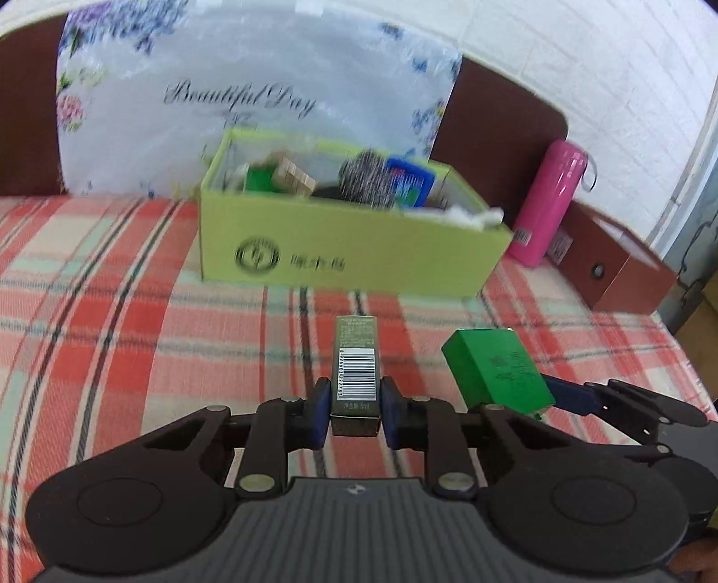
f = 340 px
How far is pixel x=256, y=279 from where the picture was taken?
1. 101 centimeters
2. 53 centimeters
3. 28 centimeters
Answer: 3. 28 centimeters
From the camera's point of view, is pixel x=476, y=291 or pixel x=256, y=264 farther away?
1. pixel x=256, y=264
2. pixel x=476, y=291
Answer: 2. pixel x=476, y=291
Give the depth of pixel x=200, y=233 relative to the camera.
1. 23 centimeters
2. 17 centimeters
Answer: 1. 23 centimeters
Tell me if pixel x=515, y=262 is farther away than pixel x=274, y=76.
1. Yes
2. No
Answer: 1. Yes
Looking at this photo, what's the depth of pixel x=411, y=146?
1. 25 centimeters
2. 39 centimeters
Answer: 2. 39 centimeters
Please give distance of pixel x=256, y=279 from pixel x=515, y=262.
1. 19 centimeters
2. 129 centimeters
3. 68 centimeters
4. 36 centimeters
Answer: 4. 36 centimeters
